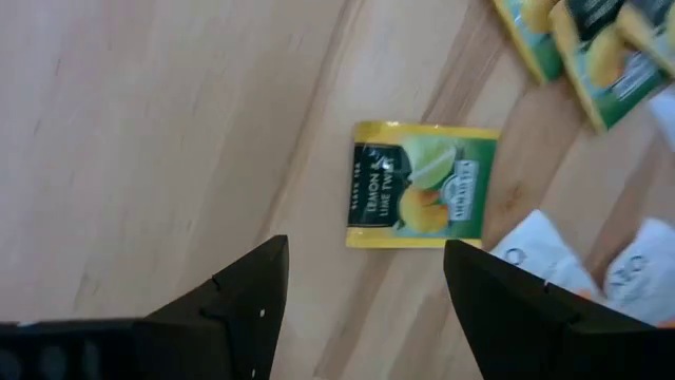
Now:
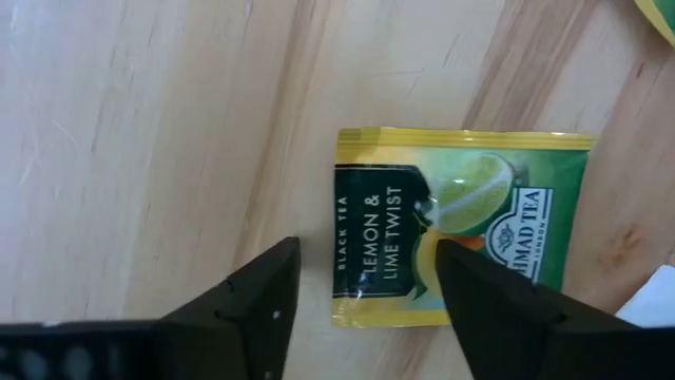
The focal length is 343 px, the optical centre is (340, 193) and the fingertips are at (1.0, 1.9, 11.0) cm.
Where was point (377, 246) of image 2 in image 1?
[376, 194]
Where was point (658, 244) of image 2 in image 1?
[532, 196]
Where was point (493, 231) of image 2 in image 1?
[445, 186]
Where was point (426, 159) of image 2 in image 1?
[407, 141]
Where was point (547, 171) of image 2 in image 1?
[475, 150]
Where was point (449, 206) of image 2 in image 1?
[421, 170]
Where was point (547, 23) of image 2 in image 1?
[476, 61]
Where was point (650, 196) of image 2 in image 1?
[528, 167]
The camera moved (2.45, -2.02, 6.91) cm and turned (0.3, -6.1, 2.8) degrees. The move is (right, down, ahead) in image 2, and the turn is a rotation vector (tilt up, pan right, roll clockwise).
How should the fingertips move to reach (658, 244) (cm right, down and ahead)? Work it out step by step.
Match in image 1: (532, 196)
Lens distortion: small
Without the rotation = (532, 196) rotated by (-0.3, 6.1, -2.8) degrees = (583, 187)
Disparity in x = 583 - 658 = -75 px
Pixels from centre = 583 - 340 = 243 px
Depth = (focal length × move right - pixels from centre × move ahead) / disparity = (343 × 2.45 - 243 × 6.91) / (-75) = (840.35 - 1679.13) / (-75) = -838.78 / (-75) = 11.2 cm
Right of the camera = (x - centre x) × depth / focal length = (658 - 340) × 11.2 / 343 = 10.4 cm
Down from the camera = (y - centre y) × depth / focal length = (244 - 193) × 11.2 / 343 = 1.7 cm
Offset = (right, down, depth) - fingertips = (10.4, 1.7, 11.2) - (1.0, 1.9, 11.0) = (9.4, -0.2, 0.2) cm
Between the fingers? no
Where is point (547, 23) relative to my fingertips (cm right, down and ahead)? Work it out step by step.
Match in image 1: (476, 61)
Lens distortion: small
Without the rotation = (476, 61) rotated by (-0.3, 6.1, -2.8) degrees = (513, 49)
Disparity in x = 513 - 547 = -34 px
Pixels from centre = 513 - 340 = 173 px
Depth = (focal length × move right - pixels from centre × move ahead) / disparity = (343 × 2.45 - 173 × 6.91) / (-34) = (840.35 - 1195.43) / (-34) = -355.08 / (-34) = 10.4 cm
Right of the camera = (x - centre x) × depth / focal length = (547 - 340) × 10.4 / 343 = 6.3 cm
Down from the camera = (y - centre y) × depth / focal length = (23 - 193) × 10.4 / 343 = -5.2 cm
Offset = (right, down, depth) - fingertips = (6.3, -5.2, 10.4) - (1.0, 1.9, 11.0) = (5.3, -7.1, -0.6) cm
Between the fingers? no
